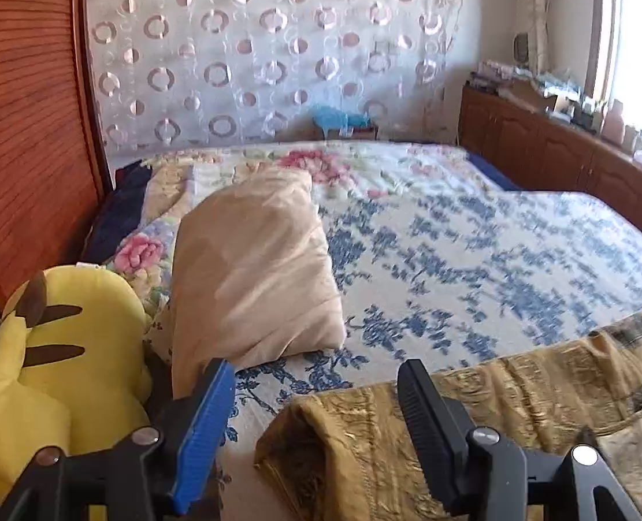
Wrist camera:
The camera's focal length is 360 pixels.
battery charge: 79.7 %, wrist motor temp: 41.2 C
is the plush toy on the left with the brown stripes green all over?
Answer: No, it's yellow with brown stripes.
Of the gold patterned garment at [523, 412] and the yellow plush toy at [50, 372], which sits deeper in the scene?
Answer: The yellow plush toy.
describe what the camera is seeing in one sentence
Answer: A gripper's two black jaws are in front of a bed with floral bedding, a beige pillow, a yellow plush toy and a gold patterned cloth, with a cluttered wooden cabinet along the right wall.
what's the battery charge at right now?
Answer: The battery charge is at 79.7 %.
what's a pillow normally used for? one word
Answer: Sleeping
